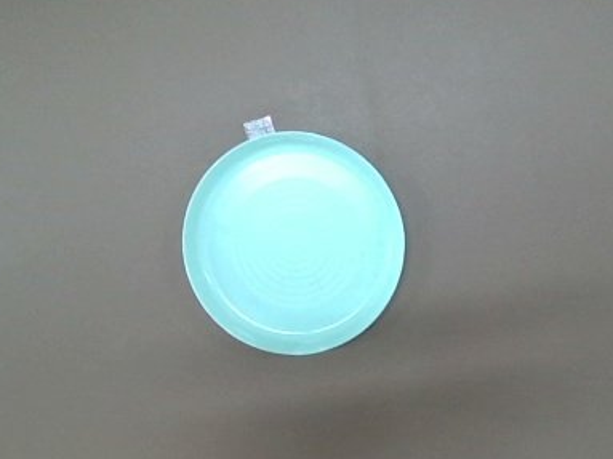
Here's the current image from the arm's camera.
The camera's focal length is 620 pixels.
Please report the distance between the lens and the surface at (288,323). Roughly 52.8 centimeters
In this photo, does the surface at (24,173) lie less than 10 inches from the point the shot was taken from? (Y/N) N
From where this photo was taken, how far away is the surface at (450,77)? Roughly 51.1 centimeters
